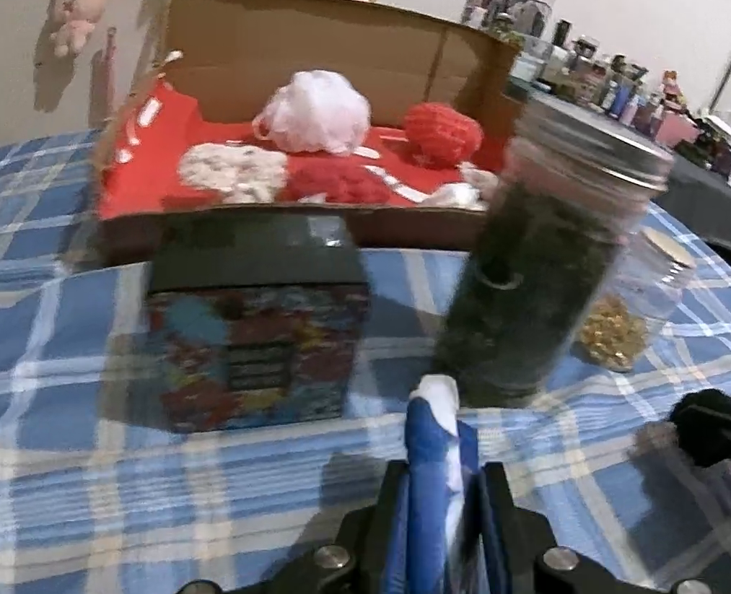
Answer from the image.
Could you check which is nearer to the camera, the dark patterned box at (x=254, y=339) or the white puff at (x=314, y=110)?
the dark patterned box
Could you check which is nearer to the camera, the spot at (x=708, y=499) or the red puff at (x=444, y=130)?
the spot at (x=708, y=499)
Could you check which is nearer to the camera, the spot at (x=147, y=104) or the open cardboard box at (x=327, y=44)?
the spot at (x=147, y=104)
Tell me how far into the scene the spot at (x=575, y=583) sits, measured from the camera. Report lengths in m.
about 0.059 m
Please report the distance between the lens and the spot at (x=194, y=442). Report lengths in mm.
about 145 mm
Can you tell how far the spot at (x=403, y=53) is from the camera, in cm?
about 42.1 cm
